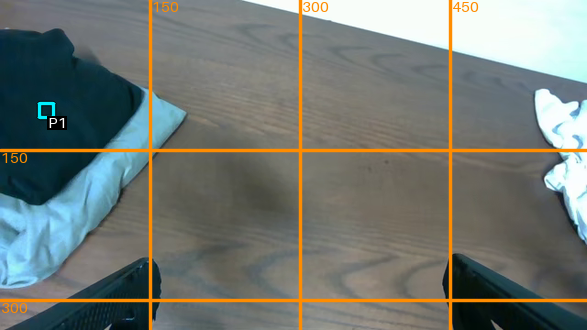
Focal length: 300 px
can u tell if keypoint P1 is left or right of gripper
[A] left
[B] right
A
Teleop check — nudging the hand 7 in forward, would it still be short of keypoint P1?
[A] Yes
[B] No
A
